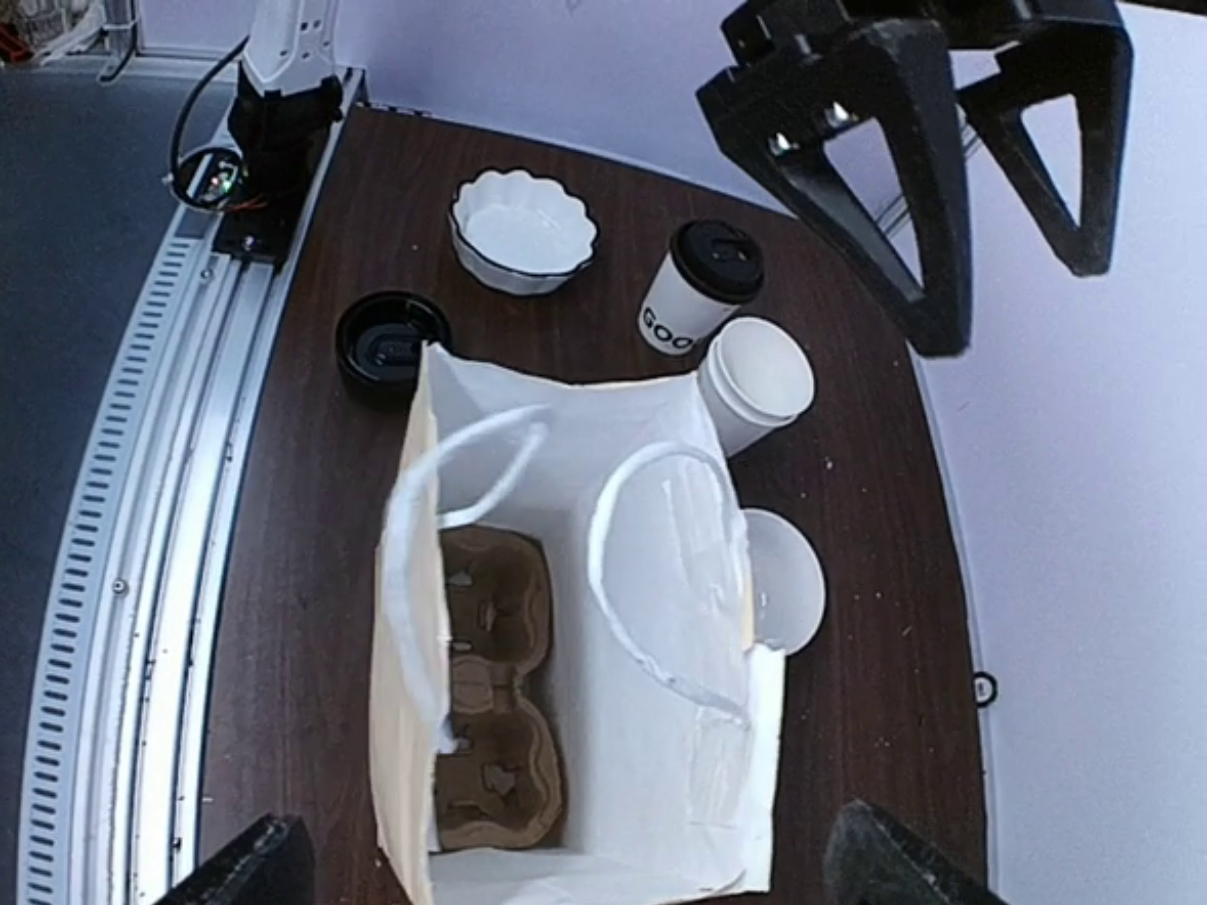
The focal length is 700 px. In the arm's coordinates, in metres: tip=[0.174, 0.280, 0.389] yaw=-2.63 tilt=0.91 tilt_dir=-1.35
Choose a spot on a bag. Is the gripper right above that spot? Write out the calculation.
Bag: pixel (703, 746)
Going straight down, the gripper lands at: (379, 804)
Gap right in the picture: about 0.117 m
Gap up in the picture: about 0.028 m
Picture right, in the arm's axes = (cos(yaw), sin(yaw)) = (cos(-2.63), sin(-2.63)) = (-0.872, -0.490)
Picture up, in the arm's axes = (-sin(yaw), cos(yaw)) = (0.490, -0.872)
Move = gap right * picture right + gap up * picture up = 0.117 * (-0.872, -0.490) + 0.028 * (0.490, -0.872) = (-0.088, -0.082) m
New position = tip + move = (0.174, 0.280) + (-0.088, -0.082) = (0.086, 0.198) m
Length of the move = sqrt((-0.088)^2 + (-0.082)^2) = 0.120 m
Lined up (within 0.02 m)? 0.120 >= 0.02, so no
